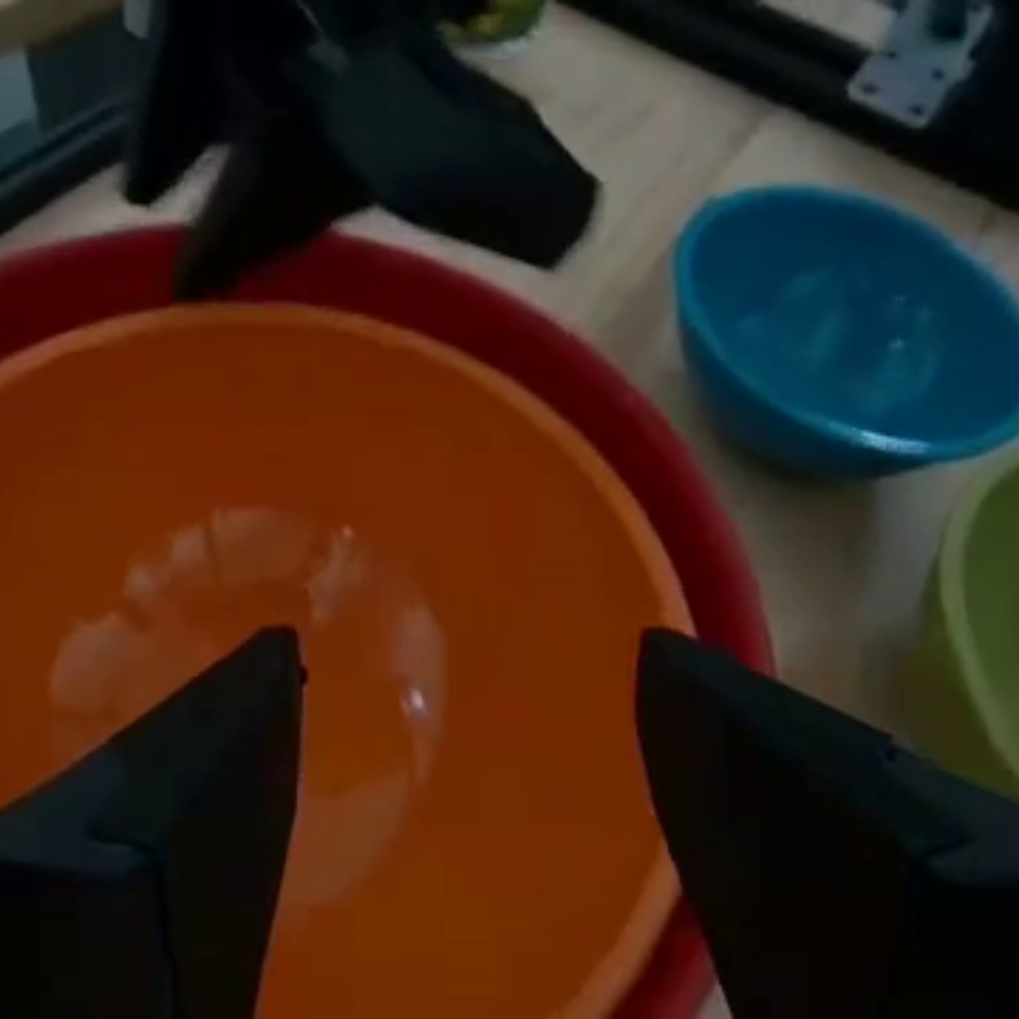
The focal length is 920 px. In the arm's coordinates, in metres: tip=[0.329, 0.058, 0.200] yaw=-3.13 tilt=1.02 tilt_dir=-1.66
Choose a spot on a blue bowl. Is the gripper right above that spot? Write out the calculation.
Blue bowl: at (861, 343)
Spot straight below the gripper: (351, 972)
Gap right in the image ≈ 0.220 m
Gap up in the image ≈ 0.260 m
Image right, in the arm's axes = (cos(yaw), sin(yaw)) = (cos(-3.13), sin(-3.13)) = (-1.000, -0.012)
Image up, in the arm's axes = (-sin(yaw), cos(yaw)) = (0.012, -1.000)
Move = gap right × image right + gap up × image up = 0.220 × (-1.000, -0.012) + 0.260 × (0.012, -1.000) = (-0.217, -0.263) m
Goal = tip + move = (0.329, 0.058) + (-0.217, -0.263) = (0.112, -0.205) m
Length of the move = √((-0.217)² + (-0.263)²) = 0.341 m
Lined up (within 0.02 m)? 0.341 ≥ 0.02, so no
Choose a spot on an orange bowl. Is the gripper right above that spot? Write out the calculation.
Orange bowl: at (225, 468)
Spot straight below the gripper: (351, 972)
Gap right in the image ≈ -0.048 m
Gap up in the image ≈ 0.139 m
Image right, in the arm's axes = (cos(yaw), sin(yaw)) = (cos(-3.13), sin(-3.13)) = (-1.000, -0.012)
Image up, in the arm's axes = (-sin(yaw), cos(yaw)) = (0.012, -1.000)
Move = gap right × image right + gap up × image up = -0.048 × (-1.000, -0.012) + 0.139 × (0.012, -1.000) = (0.050, -0.138) m
Goal = tip + move = (0.329, 0.058) + (0.050, -0.138) = (0.379, -0.080) m
Length of the move = √(0.050² + (-0.138)²) = 0.147 m
Lined up (within 0.02 m)? 0.147 ≥ 0.02, so no
